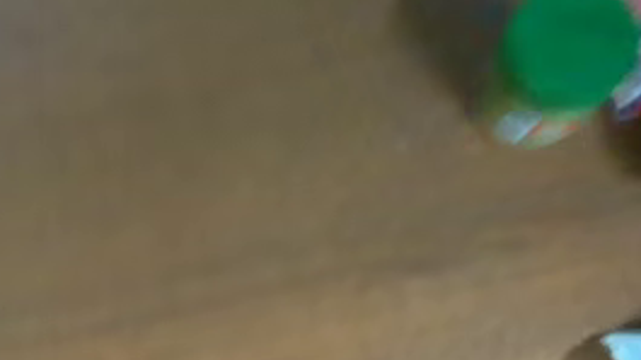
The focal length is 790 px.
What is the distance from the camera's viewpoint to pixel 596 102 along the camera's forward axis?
0.45m

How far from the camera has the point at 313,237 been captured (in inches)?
20.08

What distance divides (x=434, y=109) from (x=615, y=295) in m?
0.16

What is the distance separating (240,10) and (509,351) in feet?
0.92

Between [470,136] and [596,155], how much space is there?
0.244 feet

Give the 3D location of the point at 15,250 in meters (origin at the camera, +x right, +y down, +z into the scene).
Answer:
(-0.204, 0.045, 0.500)

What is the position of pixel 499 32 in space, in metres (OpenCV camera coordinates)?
(0.110, -0.093, 0.555)

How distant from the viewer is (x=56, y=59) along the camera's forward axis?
541mm

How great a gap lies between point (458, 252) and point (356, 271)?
62mm

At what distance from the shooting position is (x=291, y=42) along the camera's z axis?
54.9 cm

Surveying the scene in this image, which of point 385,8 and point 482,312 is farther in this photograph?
point 385,8

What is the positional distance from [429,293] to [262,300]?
0.10m

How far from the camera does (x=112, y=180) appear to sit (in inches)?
20.35

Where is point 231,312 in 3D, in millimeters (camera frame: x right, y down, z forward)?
(-57, 84, 494)

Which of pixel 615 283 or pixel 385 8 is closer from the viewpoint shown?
pixel 615 283

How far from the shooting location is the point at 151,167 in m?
0.52

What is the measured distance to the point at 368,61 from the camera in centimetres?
54.6

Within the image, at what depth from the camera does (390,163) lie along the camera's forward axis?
1.726 feet

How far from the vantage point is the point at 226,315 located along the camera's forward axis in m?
0.49

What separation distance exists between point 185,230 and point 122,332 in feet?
0.26
